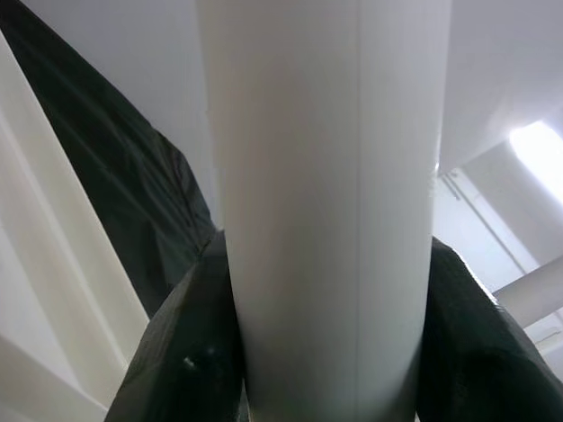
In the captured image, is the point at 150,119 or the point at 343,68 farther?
the point at 150,119

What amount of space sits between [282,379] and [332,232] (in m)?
0.027

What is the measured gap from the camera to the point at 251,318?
61mm

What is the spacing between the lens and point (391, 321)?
0.189 ft

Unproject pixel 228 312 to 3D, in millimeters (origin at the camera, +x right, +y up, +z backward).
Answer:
(-9, -17, -60)

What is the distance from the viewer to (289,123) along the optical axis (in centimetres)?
5.3

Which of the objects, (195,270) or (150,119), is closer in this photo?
(195,270)

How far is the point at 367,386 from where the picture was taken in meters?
0.060

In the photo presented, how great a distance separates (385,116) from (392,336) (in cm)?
3.4

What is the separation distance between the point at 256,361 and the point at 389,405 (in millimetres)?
23

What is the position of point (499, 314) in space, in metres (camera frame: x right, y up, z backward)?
(0.034, -0.016, -0.056)

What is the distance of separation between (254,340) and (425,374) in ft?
0.094

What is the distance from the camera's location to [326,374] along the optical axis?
0.194ft

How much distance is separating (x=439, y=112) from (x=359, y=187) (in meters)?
0.018

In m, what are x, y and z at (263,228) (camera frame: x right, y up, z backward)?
(-0.003, -0.003, -0.055)

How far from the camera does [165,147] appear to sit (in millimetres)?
739

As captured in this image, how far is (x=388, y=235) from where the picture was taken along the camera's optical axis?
5.5 cm

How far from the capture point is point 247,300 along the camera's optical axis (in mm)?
60

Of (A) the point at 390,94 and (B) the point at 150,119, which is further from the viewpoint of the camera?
(B) the point at 150,119

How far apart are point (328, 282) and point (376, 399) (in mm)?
23

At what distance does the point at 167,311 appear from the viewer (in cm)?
6.2
